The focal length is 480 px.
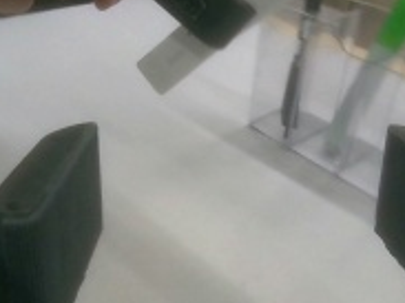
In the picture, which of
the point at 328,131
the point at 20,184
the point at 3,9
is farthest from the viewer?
the point at 328,131

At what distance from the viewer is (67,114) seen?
1.213 feet

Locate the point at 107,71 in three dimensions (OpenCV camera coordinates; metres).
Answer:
(-0.087, -0.074, 0.437)

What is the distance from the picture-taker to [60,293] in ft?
0.249

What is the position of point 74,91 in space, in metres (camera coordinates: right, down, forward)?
(-0.108, -0.051, 0.400)

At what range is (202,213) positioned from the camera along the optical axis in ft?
0.948

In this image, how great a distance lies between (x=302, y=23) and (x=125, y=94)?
16.7cm

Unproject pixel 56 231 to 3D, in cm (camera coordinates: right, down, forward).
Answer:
(-2.2, 1.2, 7.4)

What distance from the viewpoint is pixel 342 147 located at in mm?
317

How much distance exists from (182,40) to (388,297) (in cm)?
16.4

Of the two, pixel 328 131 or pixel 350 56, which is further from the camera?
pixel 328 131

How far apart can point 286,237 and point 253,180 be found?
5.4 centimetres

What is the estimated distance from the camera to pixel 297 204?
0.994ft

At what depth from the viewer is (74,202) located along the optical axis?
8.1cm

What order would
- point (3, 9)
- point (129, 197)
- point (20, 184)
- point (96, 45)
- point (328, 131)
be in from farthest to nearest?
point (96, 45) > point (328, 131) > point (129, 197) > point (3, 9) > point (20, 184)

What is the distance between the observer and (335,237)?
0.925ft

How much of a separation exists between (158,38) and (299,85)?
23.7 centimetres

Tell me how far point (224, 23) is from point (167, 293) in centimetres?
13.2

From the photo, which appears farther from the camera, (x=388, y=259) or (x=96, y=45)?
(x=96, y=45)

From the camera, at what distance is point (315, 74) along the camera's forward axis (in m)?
0.311

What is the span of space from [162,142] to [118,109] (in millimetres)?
58

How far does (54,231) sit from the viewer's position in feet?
0.237

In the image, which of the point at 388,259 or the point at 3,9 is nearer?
the point at 3,9
